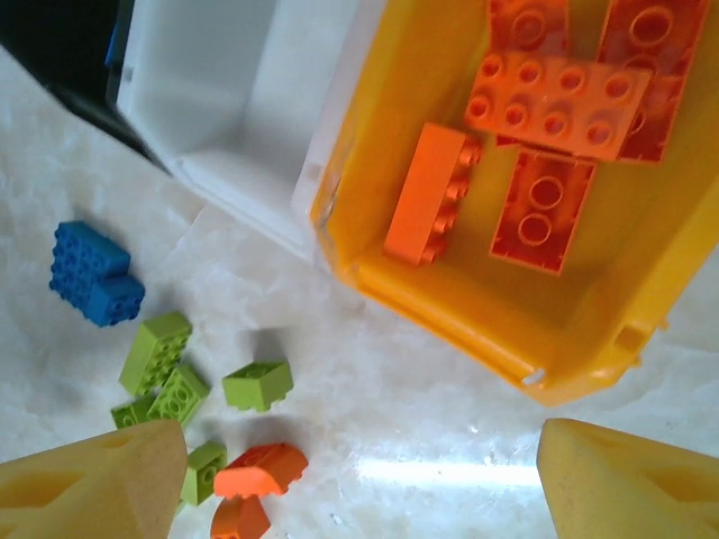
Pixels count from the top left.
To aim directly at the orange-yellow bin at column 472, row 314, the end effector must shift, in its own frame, down.
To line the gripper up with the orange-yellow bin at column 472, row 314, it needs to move 5.0 centimeters to the right.
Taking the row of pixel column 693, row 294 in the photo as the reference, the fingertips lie below it.
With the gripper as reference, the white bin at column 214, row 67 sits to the left.
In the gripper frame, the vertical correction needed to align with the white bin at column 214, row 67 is 7.0 centimeters up.
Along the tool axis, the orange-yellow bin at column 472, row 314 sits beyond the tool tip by 10.0 centimeters.
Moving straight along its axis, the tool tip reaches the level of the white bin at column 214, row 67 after 19.2 centimeters.
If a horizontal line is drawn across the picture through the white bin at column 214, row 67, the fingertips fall below it.
